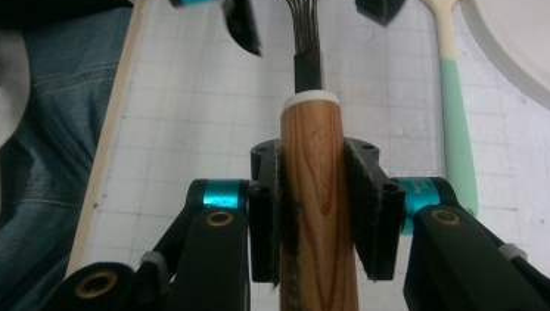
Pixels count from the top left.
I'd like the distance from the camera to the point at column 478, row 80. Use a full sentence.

The point at column 478, row 80 is at a depth of 20.3 cm.

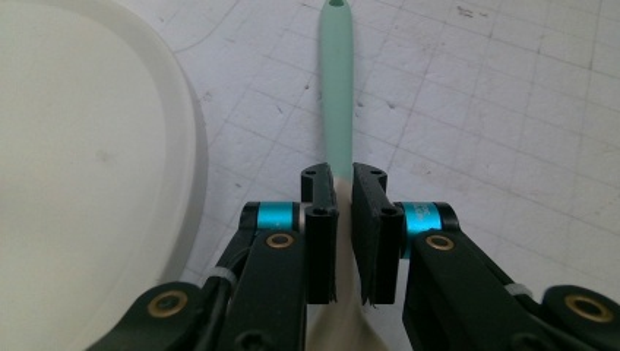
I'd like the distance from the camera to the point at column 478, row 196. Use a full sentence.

The point at column 478, row 196 is at a depth of 12.4 cm.

